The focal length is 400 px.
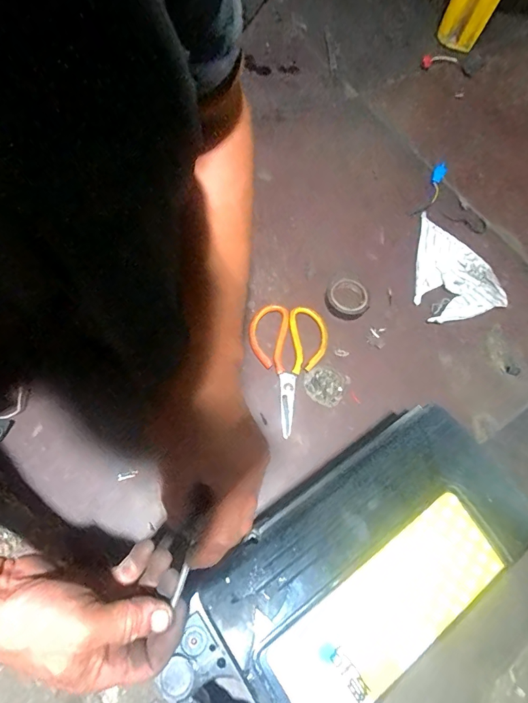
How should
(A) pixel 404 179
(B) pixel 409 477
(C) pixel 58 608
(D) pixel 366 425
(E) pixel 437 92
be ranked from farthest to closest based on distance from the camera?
1. (E) pixel 437 92
2. (A) pixel 404 179
3. (D) pixel 366 425
4. (B) pixel 409 477
5. (C) pixel 58 608

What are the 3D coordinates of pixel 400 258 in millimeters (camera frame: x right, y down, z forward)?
(210, -144, 623)

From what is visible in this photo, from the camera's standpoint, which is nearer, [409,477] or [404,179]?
[409,477]

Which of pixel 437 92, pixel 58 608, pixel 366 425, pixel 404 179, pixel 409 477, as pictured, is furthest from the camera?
pixel 437 92

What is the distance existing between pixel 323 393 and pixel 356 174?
42.9 cm

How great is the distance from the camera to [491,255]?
2.139 feet

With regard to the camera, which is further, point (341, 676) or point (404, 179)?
point (404, 179)

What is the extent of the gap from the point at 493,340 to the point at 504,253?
17.1cm

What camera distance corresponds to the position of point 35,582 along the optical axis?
0.872 feet

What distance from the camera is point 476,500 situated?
380mm

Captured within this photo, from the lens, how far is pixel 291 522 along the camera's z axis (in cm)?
36.5

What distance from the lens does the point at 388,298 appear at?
0.59m

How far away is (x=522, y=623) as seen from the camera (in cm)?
43.1

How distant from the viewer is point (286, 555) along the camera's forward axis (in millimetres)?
351

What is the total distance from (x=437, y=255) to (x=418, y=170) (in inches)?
7.91

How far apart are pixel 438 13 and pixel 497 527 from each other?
111.7 centimetres

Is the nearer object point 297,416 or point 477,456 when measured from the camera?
point 477,456

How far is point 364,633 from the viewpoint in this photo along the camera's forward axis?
333mm

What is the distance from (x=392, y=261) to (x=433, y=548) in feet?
1.35

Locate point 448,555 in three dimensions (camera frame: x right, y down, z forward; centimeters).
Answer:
(16.3, 18.1, 35.9)

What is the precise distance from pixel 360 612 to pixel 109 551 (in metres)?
0.26

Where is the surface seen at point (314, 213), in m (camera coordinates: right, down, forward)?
(0.083, -0.228, 0.671)

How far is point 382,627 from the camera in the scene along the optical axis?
33.5 cm
